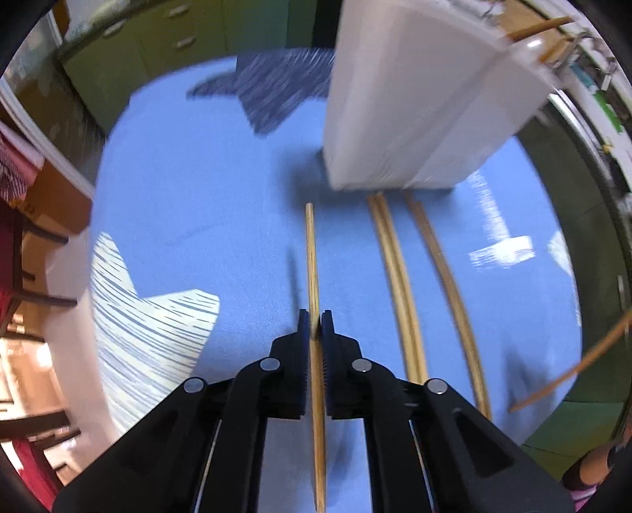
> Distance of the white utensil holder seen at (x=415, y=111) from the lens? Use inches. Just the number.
4.2
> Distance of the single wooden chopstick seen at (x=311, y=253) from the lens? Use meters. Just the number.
0.152
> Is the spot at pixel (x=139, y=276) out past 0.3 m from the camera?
no
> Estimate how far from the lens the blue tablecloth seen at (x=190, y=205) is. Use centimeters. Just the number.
18.0
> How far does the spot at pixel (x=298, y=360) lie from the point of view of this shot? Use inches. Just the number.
3.3
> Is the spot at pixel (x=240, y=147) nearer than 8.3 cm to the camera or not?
no
